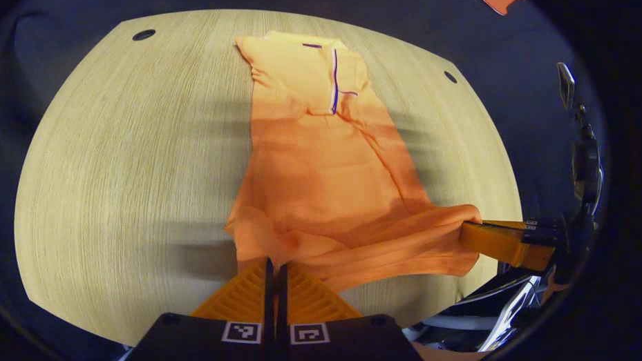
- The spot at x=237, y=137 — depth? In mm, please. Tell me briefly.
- The spot at x=237, y=137 sits about 259 millimetres away.
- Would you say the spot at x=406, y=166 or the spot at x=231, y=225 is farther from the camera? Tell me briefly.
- That would be the spot at x=406, y=166.
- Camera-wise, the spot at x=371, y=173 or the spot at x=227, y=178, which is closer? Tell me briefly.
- Closer: the spot at x=227, y=178
